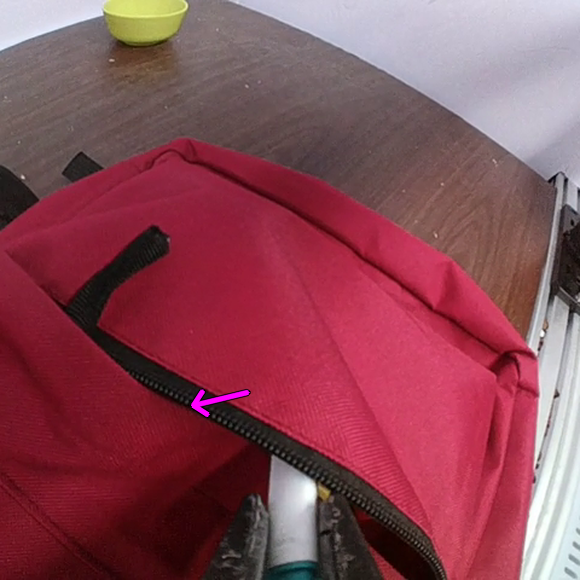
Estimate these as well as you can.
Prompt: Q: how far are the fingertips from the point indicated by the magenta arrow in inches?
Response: 1.5 inches

